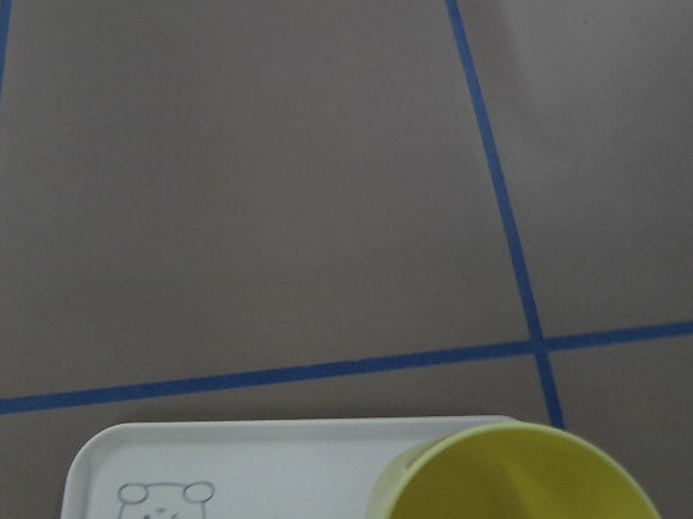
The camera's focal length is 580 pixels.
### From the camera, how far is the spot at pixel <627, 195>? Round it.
Approx. 47cm.

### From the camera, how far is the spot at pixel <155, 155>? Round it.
Approx. 46cm.

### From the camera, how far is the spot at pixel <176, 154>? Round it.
Approx. 46cm.

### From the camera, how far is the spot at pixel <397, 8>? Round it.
Approx. 53cm.

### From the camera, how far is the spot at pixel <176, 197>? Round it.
Approx. 44cm.

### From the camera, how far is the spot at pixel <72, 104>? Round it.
Approx. 47cm.

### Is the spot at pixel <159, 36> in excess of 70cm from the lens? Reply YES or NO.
NO.

